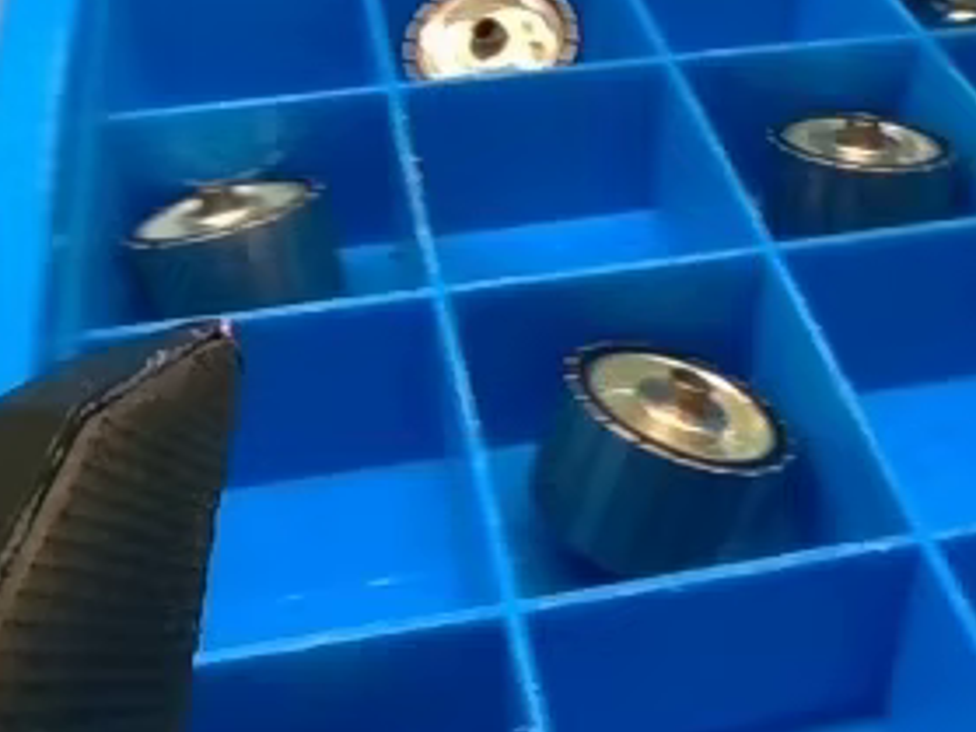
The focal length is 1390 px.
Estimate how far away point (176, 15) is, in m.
0.28
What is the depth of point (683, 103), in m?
0.24
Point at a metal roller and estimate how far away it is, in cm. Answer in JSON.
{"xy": [662, 467], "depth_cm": 18.2}
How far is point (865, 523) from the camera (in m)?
0.18
